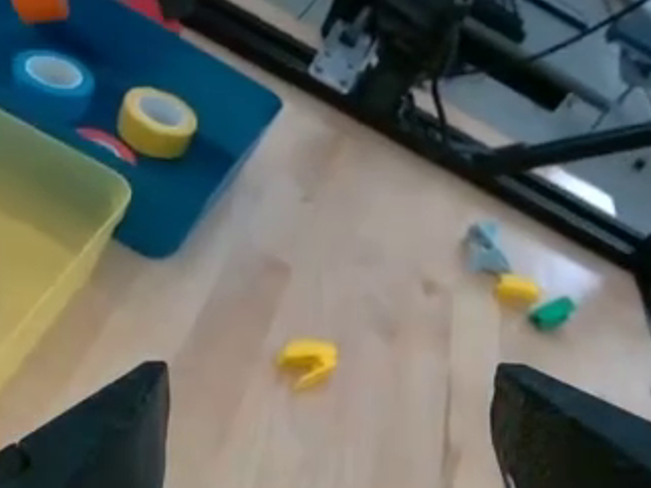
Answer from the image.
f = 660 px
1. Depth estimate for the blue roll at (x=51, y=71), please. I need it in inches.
The camera is 19.7 inches from the blue roll at (x=51, y=71).
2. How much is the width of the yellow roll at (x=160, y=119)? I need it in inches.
About 2.3 inches across.
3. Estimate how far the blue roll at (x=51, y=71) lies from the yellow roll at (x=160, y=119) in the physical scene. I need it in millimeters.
My estimate is 90 millimeters.
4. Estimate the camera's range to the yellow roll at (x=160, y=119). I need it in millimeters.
Depth: 520 millimeters.
